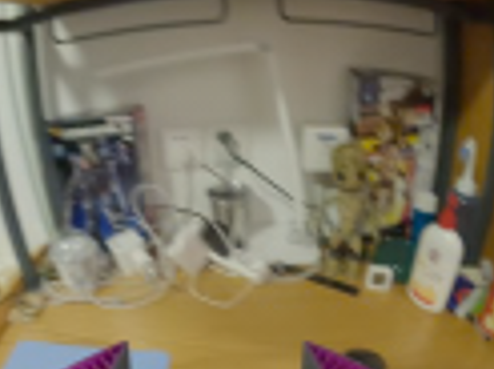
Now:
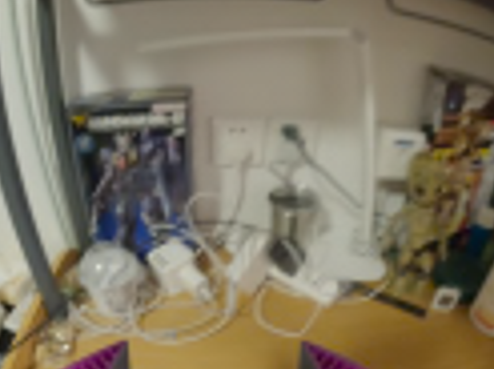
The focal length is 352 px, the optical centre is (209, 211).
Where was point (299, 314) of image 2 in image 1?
[232, 289]
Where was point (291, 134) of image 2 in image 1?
[223, 138]
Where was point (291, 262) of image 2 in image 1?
[222, 245]
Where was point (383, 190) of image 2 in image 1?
[318, 184]
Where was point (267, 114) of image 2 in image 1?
[204, 123]
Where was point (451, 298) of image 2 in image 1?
[384, 276]
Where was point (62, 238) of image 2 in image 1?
[44, 232]
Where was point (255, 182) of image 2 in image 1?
[198, 181]
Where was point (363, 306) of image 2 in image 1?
[297, 286]
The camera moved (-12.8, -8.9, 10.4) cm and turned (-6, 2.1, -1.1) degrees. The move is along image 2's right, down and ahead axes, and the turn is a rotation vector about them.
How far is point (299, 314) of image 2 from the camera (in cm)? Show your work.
Same point in image 1: (232, 289)
Lens distortion: too large to triangulate
Depth ≈ 53.1 cm
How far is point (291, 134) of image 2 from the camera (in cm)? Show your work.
Same point in image 1: (223, 138)
Lens distortion: small
Corrected for the turn = (223, 138) rotated by (6, -2.1, 1.1) degrees = (212, 99)
Disparity in x = 212 − 291 = -79 px
Pixels from centre = 212 − 209 = 3 px
Depth = (focal length × move right − pixels from centre × move ahead) ÷ disparity = (352 × (-12.8) − 3 × 10.4) ÷ (-79) = (-4505.6 − 31.2) ÷ (-79) = -4536.8 ÷ (-79) = 57.4 cm
